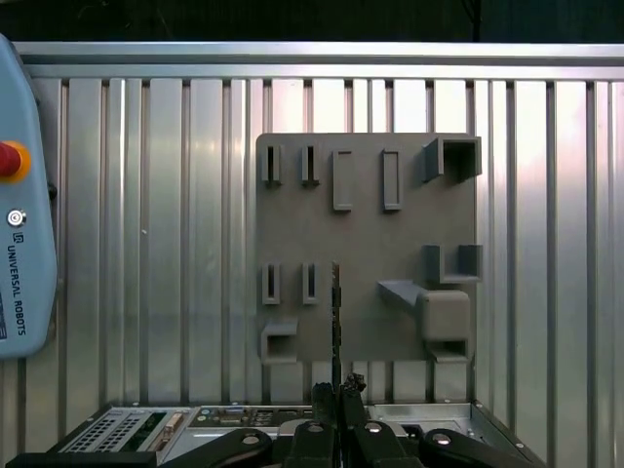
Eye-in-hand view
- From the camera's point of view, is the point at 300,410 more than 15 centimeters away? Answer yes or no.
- yes
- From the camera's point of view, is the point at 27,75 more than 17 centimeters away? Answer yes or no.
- yes
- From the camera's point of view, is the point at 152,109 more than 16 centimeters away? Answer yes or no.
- yes
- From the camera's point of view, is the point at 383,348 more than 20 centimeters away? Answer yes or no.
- yes
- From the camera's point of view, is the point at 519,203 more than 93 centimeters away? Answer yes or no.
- no
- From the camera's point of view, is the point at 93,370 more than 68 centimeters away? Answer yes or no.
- no
